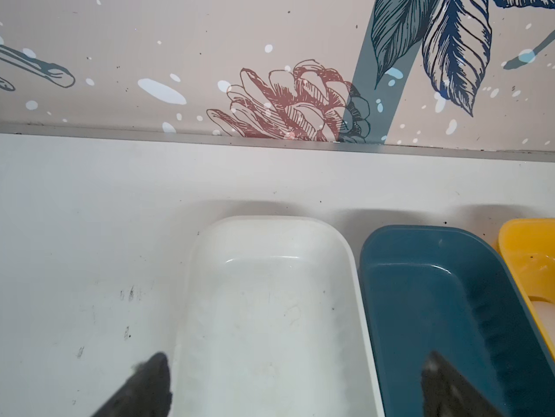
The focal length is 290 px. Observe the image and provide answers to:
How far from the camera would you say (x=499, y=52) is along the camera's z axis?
1.324 feet

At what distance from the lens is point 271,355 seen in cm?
30.1

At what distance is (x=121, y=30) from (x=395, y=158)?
423mm

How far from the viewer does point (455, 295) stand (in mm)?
348

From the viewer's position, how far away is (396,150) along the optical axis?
509mm

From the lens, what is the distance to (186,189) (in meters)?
0.404

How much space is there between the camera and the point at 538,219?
344mm

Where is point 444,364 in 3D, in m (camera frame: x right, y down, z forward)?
(0.049, 0.043, 0.086)

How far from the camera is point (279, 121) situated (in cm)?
48.1

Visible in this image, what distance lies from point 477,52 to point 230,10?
0.352 metres

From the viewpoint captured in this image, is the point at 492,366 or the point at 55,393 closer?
the point at 55,393

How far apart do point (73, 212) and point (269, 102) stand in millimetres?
296

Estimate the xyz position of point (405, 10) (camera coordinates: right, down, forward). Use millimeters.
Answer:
(166, -238, 361)

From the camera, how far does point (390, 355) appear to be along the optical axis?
0.308m

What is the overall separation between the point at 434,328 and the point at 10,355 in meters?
0.422

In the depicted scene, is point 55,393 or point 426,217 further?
point 426,217

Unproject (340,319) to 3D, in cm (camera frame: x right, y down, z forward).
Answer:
(6.7, 10.9, 31.1)

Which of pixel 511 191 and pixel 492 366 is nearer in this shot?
pixel 492 366

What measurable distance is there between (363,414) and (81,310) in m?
0.285

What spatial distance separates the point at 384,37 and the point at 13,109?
54.0 centimetres

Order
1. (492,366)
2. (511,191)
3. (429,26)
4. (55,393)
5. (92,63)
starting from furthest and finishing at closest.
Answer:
(511,191) > (92,63) > (429,26) > (492,366) > (55,393)

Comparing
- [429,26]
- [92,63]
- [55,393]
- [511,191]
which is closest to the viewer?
[55,393]

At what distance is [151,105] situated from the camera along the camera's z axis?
0.451 metres
